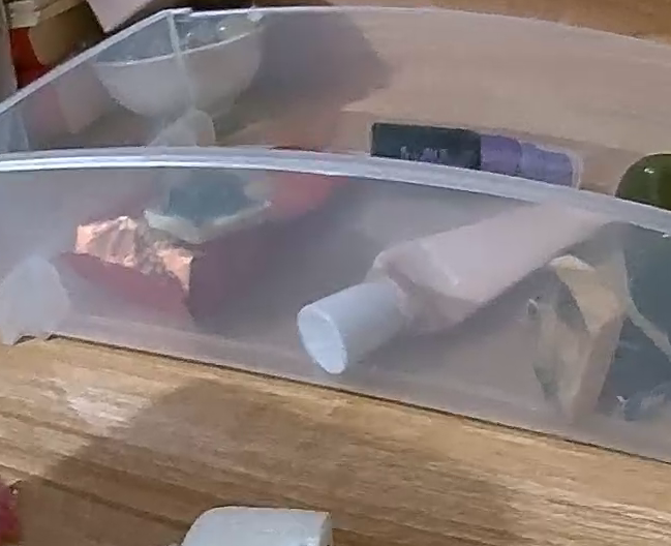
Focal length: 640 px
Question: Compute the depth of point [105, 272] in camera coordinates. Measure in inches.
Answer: ~7.1 in

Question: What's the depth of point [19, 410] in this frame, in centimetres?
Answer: ~18.5 cm

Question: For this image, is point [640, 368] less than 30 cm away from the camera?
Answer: yes

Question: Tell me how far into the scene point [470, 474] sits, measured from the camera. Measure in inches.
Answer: ~6.2 in

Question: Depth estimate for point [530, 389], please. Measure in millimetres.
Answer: ~159 mm

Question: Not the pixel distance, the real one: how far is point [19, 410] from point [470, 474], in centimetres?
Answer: ~14.1 cm

